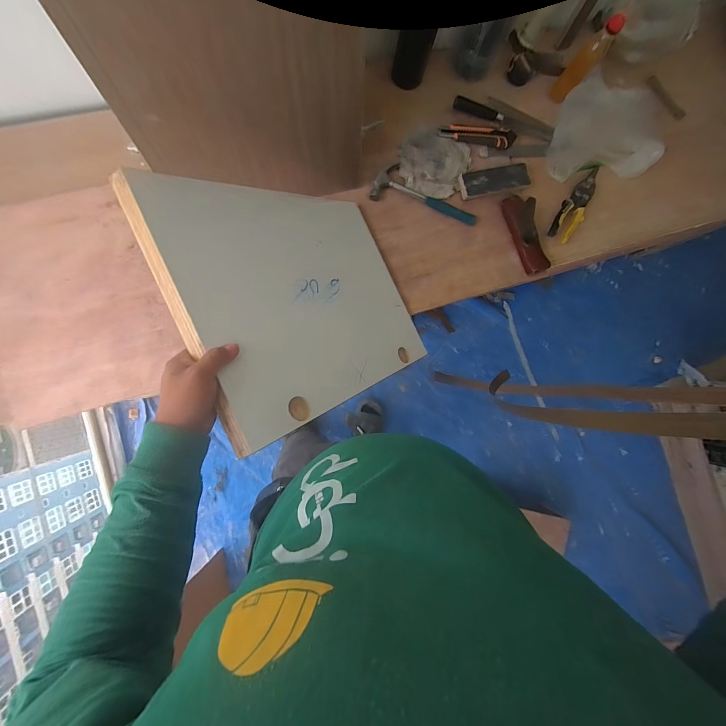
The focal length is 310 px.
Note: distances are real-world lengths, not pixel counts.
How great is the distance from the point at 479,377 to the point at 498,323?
0.26 m

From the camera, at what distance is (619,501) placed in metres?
1.39

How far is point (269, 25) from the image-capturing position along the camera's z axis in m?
0.44

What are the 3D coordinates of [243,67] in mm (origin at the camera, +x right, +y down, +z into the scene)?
(-178, -440, 468)

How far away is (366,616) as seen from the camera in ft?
0.56

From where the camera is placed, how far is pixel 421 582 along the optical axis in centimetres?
19.3

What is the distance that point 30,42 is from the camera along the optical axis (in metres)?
0.73

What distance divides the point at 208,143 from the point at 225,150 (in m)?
0.03

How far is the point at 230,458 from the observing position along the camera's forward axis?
1270 mm

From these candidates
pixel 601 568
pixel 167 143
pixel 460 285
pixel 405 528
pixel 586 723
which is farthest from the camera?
pixel 601 568

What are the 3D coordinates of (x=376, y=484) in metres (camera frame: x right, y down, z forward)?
(0.012, 0.106, 0.276)

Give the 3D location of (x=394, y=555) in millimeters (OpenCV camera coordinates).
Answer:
(22, 132, 216)

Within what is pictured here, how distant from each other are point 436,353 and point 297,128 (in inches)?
40.03

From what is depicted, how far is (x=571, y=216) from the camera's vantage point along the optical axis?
794 mm

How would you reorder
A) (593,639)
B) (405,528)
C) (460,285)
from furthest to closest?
(460,285) > (405,528) > (593,639)

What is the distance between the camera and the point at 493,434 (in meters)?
1.39

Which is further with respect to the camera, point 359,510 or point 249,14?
point 249,14

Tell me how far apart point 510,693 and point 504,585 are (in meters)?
0.05

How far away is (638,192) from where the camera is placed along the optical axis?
800mm

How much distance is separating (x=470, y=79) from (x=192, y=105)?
664 millimetres

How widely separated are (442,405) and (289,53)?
1213 mm

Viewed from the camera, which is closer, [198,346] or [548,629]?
[548,629]

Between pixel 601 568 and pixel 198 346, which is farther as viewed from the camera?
pixel 601 568
